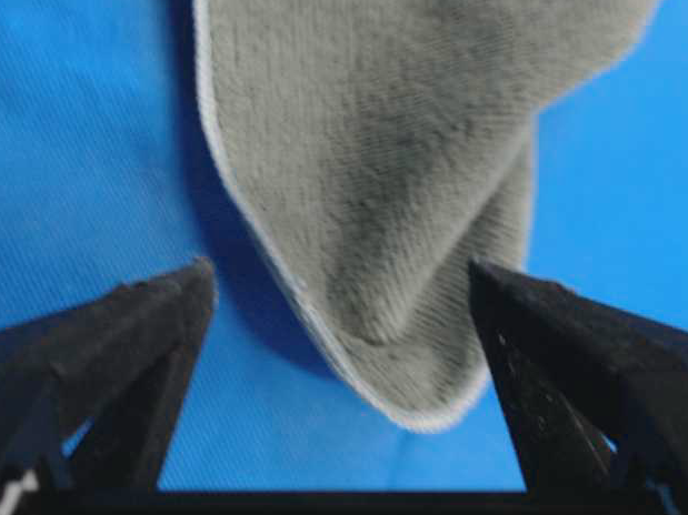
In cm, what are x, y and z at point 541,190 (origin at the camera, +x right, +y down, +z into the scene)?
(6.5, -2.2, 23.5)

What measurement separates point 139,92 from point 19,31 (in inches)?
1.24

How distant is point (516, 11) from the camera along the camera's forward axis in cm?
23.1

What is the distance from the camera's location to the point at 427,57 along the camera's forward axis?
0.734 ft

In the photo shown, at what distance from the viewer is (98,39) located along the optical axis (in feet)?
0.583

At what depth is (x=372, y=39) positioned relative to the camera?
21.7 cm

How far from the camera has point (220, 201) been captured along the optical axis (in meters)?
0.192

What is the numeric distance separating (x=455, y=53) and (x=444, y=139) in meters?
0.030

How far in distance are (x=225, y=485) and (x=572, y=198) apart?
0.145 m

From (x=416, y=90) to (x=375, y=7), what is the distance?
1.12 inches

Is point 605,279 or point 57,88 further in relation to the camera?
point 605,279

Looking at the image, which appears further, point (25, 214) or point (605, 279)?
point (605, 279)

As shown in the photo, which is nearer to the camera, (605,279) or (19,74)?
(19,74)

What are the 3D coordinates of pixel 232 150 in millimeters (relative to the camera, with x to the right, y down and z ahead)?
(-31, -30, 196)

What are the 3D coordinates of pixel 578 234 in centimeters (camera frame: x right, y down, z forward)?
(7.9, -0.8, 24.1)

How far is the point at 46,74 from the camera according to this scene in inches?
6.82

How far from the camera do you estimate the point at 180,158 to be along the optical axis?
186 millimetres

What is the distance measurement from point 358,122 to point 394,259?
0.043m

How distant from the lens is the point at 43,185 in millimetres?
172

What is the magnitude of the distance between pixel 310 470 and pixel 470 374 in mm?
55

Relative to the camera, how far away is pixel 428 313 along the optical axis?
214 mm
